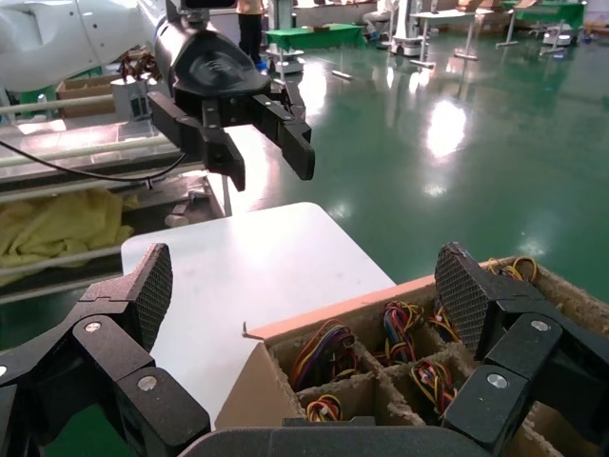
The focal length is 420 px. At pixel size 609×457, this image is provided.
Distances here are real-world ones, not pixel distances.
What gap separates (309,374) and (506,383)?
14.85 inches

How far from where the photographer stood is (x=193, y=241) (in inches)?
41.88

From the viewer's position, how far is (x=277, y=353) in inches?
17.88

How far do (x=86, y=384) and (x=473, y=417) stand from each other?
83 mm

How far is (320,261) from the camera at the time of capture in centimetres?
99.9

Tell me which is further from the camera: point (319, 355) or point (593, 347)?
point (319, 355)

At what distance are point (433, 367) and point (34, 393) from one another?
417 millimetres

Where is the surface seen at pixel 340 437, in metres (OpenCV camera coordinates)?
(0.005, 0.033, 0.065)

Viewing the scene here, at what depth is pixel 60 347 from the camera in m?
0.09

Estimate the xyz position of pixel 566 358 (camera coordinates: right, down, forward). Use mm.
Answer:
(61, 30, 100)

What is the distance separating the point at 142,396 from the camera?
0.07 meters

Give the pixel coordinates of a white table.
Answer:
(249, 276)

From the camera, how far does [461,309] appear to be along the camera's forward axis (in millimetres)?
133

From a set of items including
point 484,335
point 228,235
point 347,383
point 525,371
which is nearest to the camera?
point 525,371

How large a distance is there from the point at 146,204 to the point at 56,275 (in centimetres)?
44.4

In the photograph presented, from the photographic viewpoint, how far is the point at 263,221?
115.2 cm

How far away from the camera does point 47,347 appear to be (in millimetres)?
89

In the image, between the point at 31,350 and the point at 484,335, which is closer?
the point at 31,350
